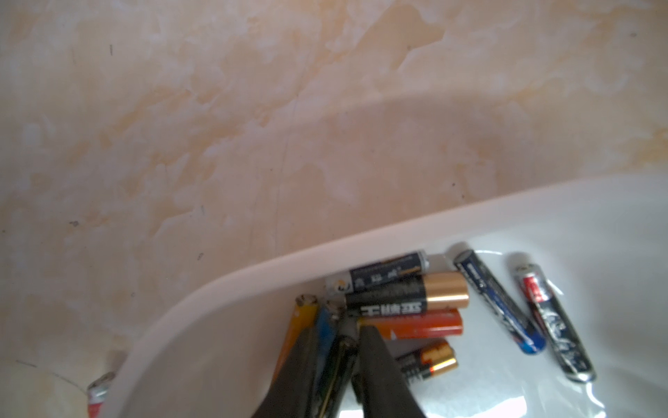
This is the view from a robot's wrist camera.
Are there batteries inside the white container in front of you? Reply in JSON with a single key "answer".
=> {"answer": "yes"}
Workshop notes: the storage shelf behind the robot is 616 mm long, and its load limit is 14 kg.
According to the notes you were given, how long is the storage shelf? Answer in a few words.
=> 616 mm
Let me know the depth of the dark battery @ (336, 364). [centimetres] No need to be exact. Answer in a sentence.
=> The image puts the dark battery @ (336, 364) at a depth of 9 centimetres.
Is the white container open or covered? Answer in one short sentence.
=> The white container is open.
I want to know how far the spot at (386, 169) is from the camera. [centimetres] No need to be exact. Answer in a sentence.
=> The range from the camera to the spot at (386, 169) is 11 centimetres.
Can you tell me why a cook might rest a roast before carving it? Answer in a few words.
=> So it keeps its juices
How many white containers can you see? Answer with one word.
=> One
